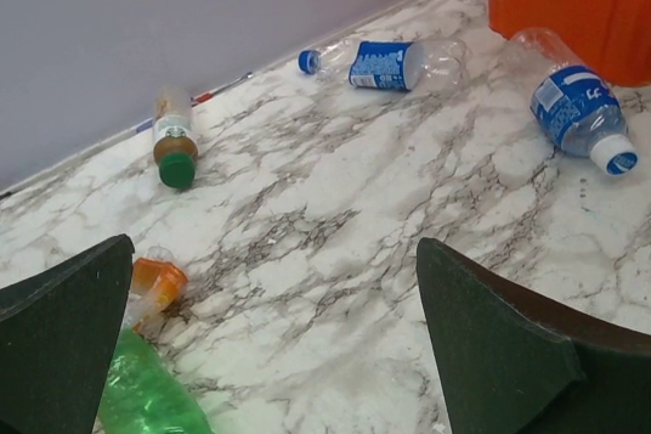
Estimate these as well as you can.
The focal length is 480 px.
Relative to the hand, does the green bottle fall on the left or right?
left

Relative to the hand, does the white cap fall on the left or right?
right

